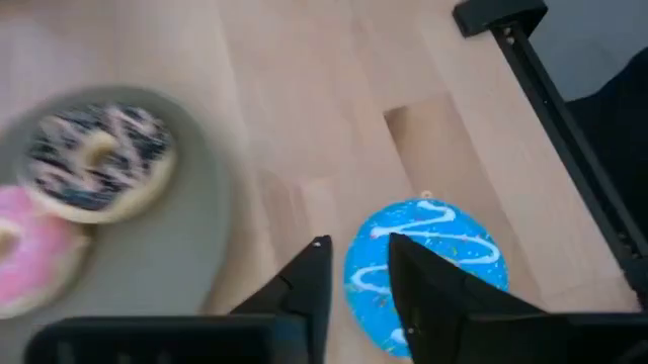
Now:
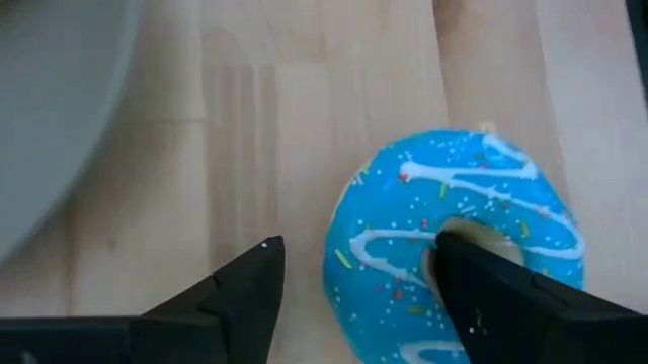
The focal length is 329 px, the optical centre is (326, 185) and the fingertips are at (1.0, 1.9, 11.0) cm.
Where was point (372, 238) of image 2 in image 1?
[363, 273]
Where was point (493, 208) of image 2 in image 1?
[431, 242]
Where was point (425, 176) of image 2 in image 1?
[386, 233]
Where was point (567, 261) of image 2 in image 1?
[486, 264]
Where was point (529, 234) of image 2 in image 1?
[457, 252]
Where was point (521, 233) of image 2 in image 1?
[452, 253]
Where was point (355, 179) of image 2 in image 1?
[351, 243]
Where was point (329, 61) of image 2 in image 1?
[331, 175]
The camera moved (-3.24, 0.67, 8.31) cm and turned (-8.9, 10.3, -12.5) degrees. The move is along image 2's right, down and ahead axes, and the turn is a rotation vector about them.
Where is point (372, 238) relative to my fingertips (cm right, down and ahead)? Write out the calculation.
Match in image 1: (363, 273)
Lens distortion: small
With the camera's turn undone = (363, 273) rotated by (8.9, -10.3, 12.5) degrees = (290, 220)
Shift in x = 290 − 372 = -82 px
Pixels from centre = 290 − 326 = -36 px
Depth = (focal length × move right − pixels from centre × move ahead) / shift = (329 × (-3.24) − (-36) × 8.31) / (-82) = (-1065.96 − (-299.16)) / (-82) = -766.8 / (-82) = 9.4 cm
Right of the camera = (x − centre x) × depth / focal length = (372 − 326) × 9.4 / 329 = 1.3 cm
Down from the camera = (y − centre y) × depth / focal length = (238 − 185) × 9.4 / 329 = 1.5 cm
From the fingertips = (right, down, depth) − fingertips = (1.3, 1.5, 9.4) − (1.0, 1.9, 11.0) = (0.3, -0.4, -1.6) cm
Would the fingertips close on that exact spot? yes
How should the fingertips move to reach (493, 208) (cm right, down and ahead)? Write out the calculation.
Match in image 1: (431, 242)
Lens distortion: small
With the camera's turn undone = (431, 242) rotated by (8.9, -10.3, 12.5) degrees = (359, 203)
Shift in x = 359 − 493 = -134 px
Pixels from centre = 359 − 326 = 33 px
Depth = (focal length × move right − pixels from centre × move ahead) / shift = (329 × (-3.24) − 33 × 8.31) / (-134) = (-1065.96 − 274.23) / (-134) = -1340.19 / (-134) = 10.0 cm
Right of the camera = (x − centre x) × depth / focal length = (493 − 326) × 10.0 / 329 = 5.1 cm
Down from the camera = (y − centre y) × depth / focal length = (208 − 185) × 10.0 / 329 = 0.7 cm
From the fingertips = (right, down, depth) − fingertips = (5.1, 0.7, 10.0) − (1.0, 1.9, 11.0) = (4.1, -1.2, -1.0) cm
Would the fingertips close on that exact spot? maybe
